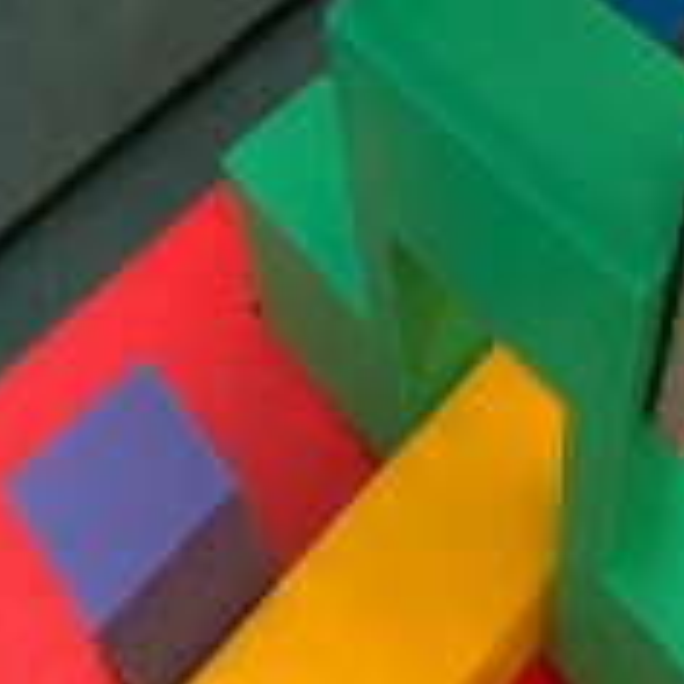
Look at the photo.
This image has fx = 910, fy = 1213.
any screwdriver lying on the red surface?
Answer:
No, there's no screwdriver visible on the red surface.
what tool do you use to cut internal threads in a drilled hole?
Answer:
A tap
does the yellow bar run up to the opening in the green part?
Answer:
Yes, its far end is at the opening in the green part.
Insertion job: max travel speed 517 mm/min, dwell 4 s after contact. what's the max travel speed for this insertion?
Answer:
The max travel speed is 517 mm/min.
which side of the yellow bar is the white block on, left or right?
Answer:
The block isn't white, it's purple, and it's to the left of the yellow bar.
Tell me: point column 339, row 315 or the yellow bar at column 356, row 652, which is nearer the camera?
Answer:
yellow bar at column 356, row 652
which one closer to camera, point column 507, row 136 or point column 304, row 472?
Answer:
point column 507, row 136
